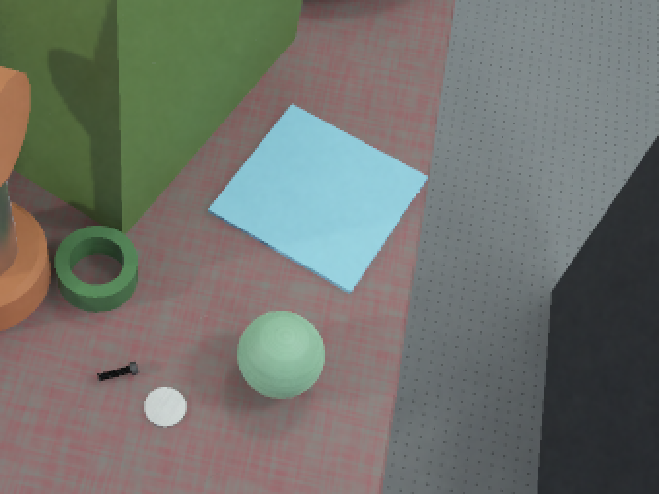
From where the camera stands, is the spot at (300,352) or the spot at (560,413) closer?
=> The spot at (300,352)
Work out how far the coin @ (164,407) is from the camera's viewpoint. Measure in millimetres.
=> Around 585 millimetres
Compared with the spot at (119,109), is the tile @ (319,197) farther from the camera? Answer yes or no.
=> Yes
How far apart are the coin @ (164,407) and the tile @ (319,197) in real space, point to point in millimetres?
=> Around 170 millimetres
Need to know the nearer one: the spot at (12,259) or the spot at (345,209).
=> The spot at (12,259)
distance from camera to the spot at (523,426) in millimetres?
=> Around 1489 millimetres
Estimate the distance that separates the spot at (12,259) and the spot at (312,2). Measure in millimetres.
=> Around 304 millimetres
